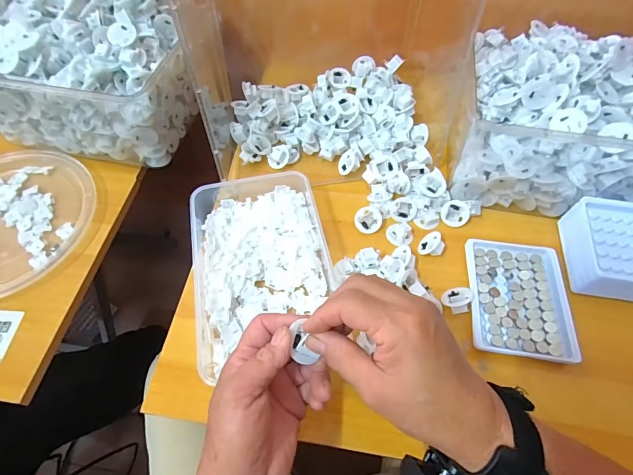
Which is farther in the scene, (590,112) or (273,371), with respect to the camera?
(590,112)

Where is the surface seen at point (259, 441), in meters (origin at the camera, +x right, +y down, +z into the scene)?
(-0.037, 0.132, 0.233)

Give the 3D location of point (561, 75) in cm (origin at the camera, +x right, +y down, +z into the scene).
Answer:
(28.1, -18.6, 42.7)

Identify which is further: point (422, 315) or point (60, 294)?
point (60, 294)

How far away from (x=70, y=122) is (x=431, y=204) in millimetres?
480

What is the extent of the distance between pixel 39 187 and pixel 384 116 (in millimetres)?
492

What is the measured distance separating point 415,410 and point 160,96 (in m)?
0.440

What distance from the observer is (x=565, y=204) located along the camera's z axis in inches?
17.89

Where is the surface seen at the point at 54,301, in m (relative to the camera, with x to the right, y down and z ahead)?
(-0.299, 0.073, 0.400)

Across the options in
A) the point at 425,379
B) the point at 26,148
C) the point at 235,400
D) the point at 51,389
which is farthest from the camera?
the point at 26,148

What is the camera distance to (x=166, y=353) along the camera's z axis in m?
0.373

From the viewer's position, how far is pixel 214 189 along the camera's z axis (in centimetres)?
45.3

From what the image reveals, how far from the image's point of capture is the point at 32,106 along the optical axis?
1.442 feet

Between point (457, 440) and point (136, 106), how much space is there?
454 mm

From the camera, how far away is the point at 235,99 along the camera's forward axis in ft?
1.748

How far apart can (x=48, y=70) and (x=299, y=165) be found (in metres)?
0.326

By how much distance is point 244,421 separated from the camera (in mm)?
229

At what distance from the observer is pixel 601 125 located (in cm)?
41.9

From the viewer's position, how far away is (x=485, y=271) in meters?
0.410

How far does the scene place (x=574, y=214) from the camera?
42.8 cm

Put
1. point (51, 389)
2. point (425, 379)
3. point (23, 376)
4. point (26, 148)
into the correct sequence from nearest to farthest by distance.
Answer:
point (425, 379), point (23, 376), point (51, 389), point (26, 148)

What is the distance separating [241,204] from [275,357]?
0.823ft

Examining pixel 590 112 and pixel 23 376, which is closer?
pixel 23 376
